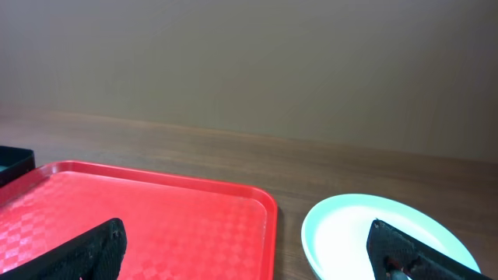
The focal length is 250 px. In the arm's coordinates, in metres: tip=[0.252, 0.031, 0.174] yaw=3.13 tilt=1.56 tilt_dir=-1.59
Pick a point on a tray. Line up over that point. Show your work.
Tray: at (199, 222)
Where the gripper would land: below the image
Error right in the image ≈ -0.055 m
Error up in the image ≈ 0.198 m
Image right, in the arm's axes = (cos(yaw), sin(yaw)) = (cos(3.13), sin(3.13)) = (-1.000, 0.012)
Image up, in the arm's axes = (-sin(yaw), cos(yaw)) = (-0.012, -1.000)
Move = error right × image right + error up × image up = -0.055 × (-1.000, 0.012) + 0.198 × (-0.012, -1.000) = (0.053, -0.199) m
New position = tip + move = (0.252, 0.031) + (0.053, -0.199) = (0.305, -0.168) m
Distance to move = √(0.053² + (-0.199)²) = 0.206 m
Already lined up (within 0.02 m)? 0.206 ≥ 0.02, so no
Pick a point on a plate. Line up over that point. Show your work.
Plate: at (339, 218)
Where the gripper would land: below the image
Error right in the image ≈ 0.145 m
Error up in the image ≈ 0.210 m
Image right, in the arm's axes = (cos(yaw), sin(yaw)) = (cos(3.13), sin(3.13)) = (-1.000, 0.012)
Image up, in the arm's axes = (-sin(yaw), cos(yaw)) = (-0.012, -1.000)
Move = error right × image right + error up × image up = 0.145 × (-1.000, 0.012) + 0.210 × (-0.012, -1.000) = (-0.148, -0.208) m
New position = tip + move = (0.252, 0.031) + (-0.148, -0.208) = (0.104, -0.177) m
Distance to move = √((-0.148)² + (-0.208)²) = 0.255 m
Already lined up (within 0.02 m)? 0.255 ≥ 0.02, so no
